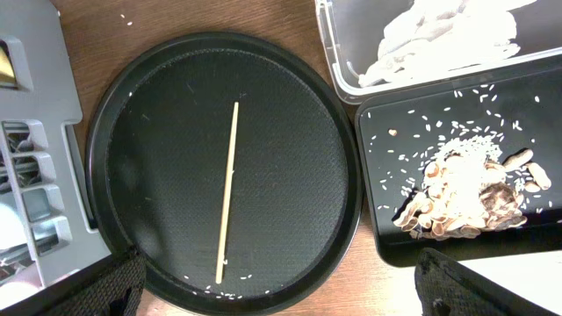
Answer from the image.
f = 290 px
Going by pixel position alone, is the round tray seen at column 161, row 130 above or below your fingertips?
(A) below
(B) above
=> B
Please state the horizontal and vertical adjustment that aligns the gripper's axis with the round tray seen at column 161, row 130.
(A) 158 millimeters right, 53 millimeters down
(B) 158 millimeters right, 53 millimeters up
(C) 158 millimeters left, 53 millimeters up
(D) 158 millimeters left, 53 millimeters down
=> D
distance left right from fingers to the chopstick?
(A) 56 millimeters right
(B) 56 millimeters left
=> B
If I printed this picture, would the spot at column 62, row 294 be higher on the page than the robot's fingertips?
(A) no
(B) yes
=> A
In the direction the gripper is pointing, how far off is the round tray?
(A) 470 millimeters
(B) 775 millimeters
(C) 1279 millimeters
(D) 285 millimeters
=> D
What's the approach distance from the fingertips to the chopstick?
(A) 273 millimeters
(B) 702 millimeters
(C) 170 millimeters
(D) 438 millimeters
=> A
